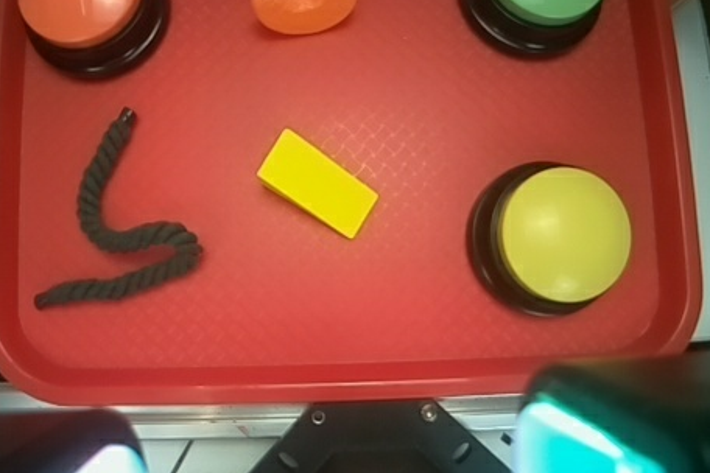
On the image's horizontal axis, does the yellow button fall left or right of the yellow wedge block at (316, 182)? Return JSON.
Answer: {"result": "right"}
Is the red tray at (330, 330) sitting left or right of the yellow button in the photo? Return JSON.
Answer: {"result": "left"}
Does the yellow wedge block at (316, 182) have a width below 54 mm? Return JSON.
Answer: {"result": true}
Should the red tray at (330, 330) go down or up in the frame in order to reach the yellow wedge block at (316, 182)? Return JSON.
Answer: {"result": "up"}
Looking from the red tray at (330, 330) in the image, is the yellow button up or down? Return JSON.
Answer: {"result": "up"}
